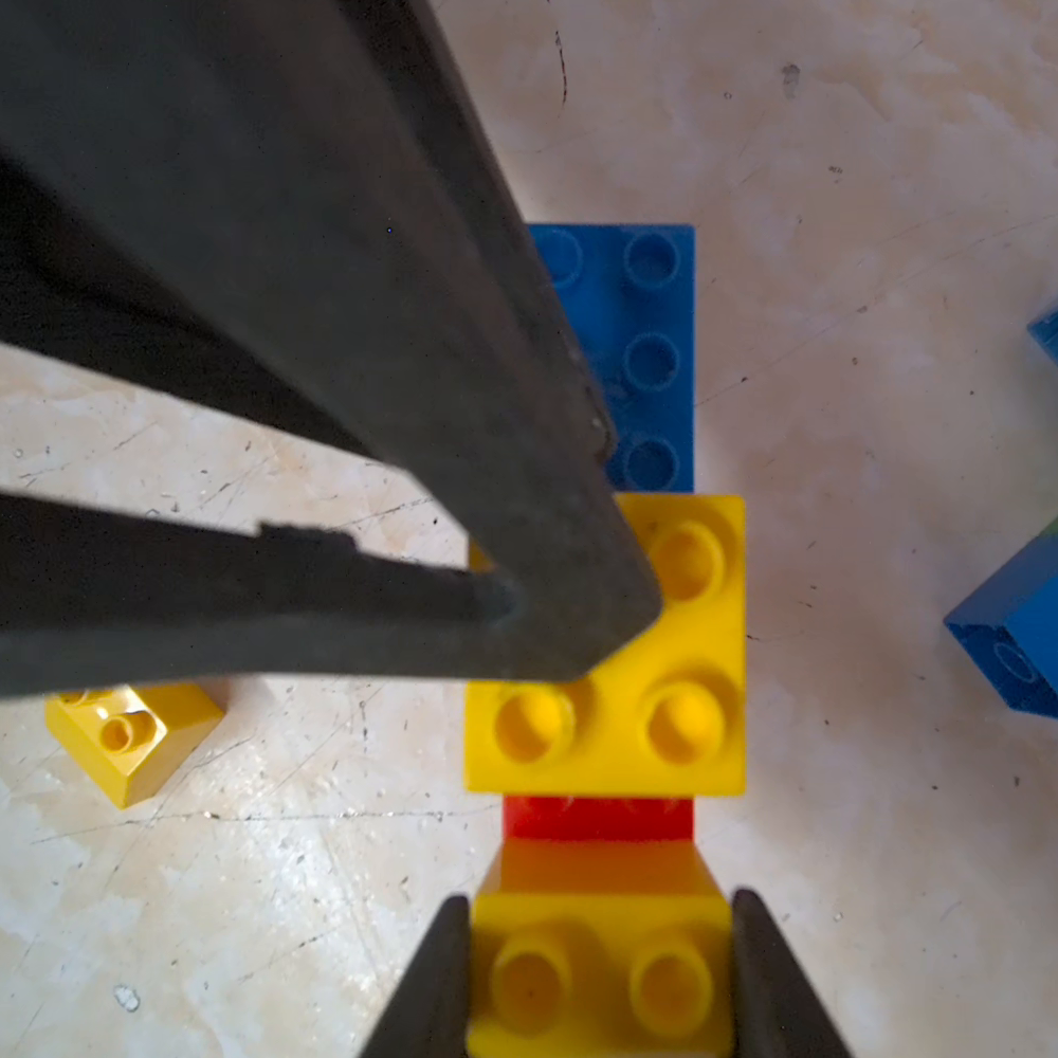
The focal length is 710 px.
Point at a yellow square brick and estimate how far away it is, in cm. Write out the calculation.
Location: (601, 925)
Edge pixels: (470, 978), (729, 982)
Apparent size = √((729 - 470)² + (982 - 978)²) = 259 px
True size ≈ 3.0 cm
Distance = focal length · true size / apparent size = 710 · 3.0 / 259 = 8.2 cm
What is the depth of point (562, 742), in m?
0.077
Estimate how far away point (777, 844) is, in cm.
20.6
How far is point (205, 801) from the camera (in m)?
0.207
